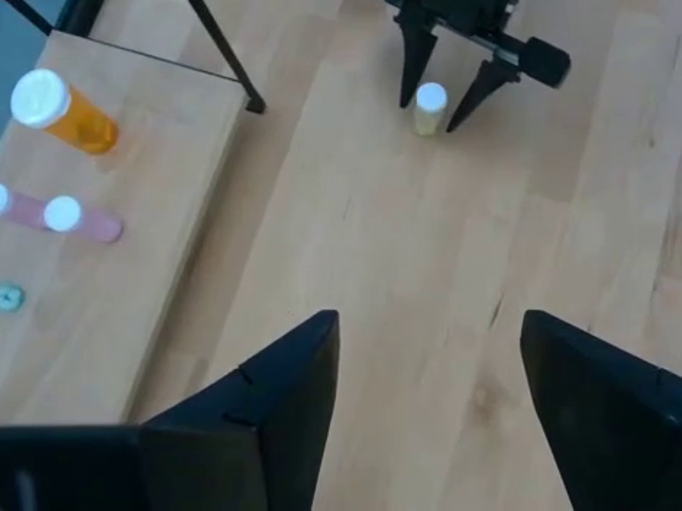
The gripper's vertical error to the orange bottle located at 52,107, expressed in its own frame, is 4 cm up.
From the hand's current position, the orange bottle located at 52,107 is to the left.
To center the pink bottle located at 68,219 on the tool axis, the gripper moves 25 cm to the left and 4 cm down.
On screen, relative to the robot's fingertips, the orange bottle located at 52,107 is higher.
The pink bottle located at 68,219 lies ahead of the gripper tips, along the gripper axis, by 24 cm.
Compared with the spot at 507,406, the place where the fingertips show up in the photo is higher.
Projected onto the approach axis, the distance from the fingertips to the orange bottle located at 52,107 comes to 27 cm.
